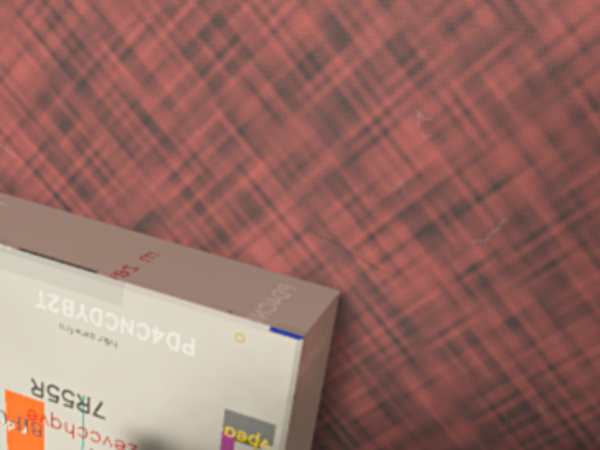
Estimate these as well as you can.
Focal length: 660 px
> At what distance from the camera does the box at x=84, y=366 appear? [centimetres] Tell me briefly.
About 12.6 cm.
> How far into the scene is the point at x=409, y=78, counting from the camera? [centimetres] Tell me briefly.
Roughly 11.1 cm.
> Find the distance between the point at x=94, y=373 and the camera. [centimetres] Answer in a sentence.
It's 12.6 cm away.
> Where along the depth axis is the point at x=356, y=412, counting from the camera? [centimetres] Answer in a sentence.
It's roughly 13.4 cm from the lens.
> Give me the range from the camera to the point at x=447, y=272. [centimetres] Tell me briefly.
11.9 cm.
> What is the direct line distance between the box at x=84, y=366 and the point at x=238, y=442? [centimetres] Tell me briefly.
Close to 3.2 cm.
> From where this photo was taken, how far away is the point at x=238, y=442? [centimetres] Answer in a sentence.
Its depth is about 11.9 cm.
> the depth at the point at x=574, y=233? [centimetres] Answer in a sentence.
Its depth is about 10.8 cm.
